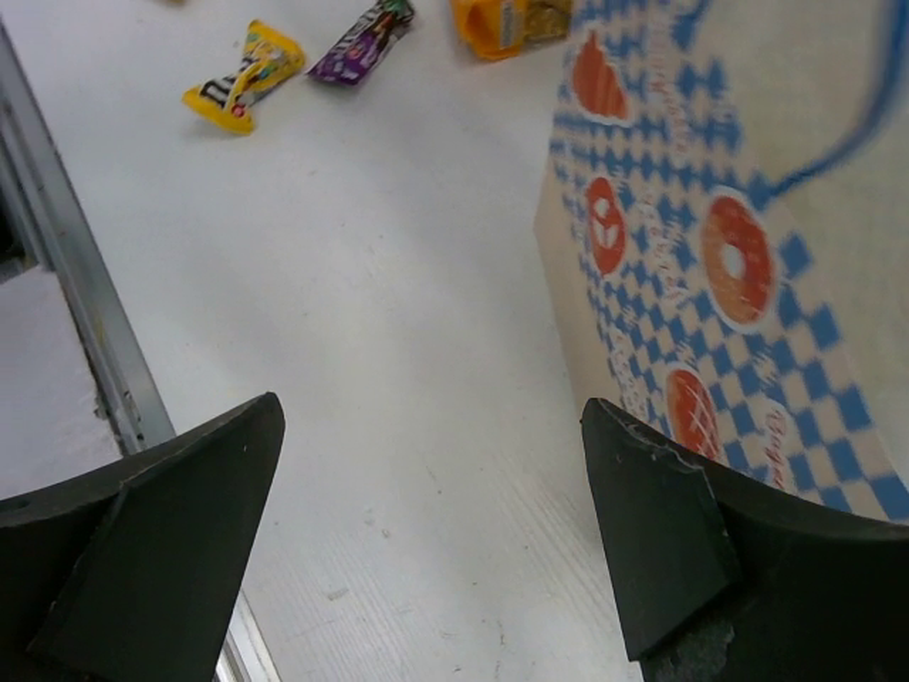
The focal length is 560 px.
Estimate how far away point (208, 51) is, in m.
0.59
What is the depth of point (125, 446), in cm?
43.7
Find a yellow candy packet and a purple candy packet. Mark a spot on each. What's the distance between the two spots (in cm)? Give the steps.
Yellow candy packet: pixel (273, 57), depth ≈ 53.6 cm
Purple candy packet: pixel (364, 46), depth ≈ 54.4 cm
Gap in the image plane ≈ 8.9 cm
Depth gap = 54.4 − 53.6 = 0.8 cm
Distance = √(gap in the image plane² + depth gap²) = √(8.9² + 0.8²) = 8.9 cm
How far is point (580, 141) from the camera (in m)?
0.31
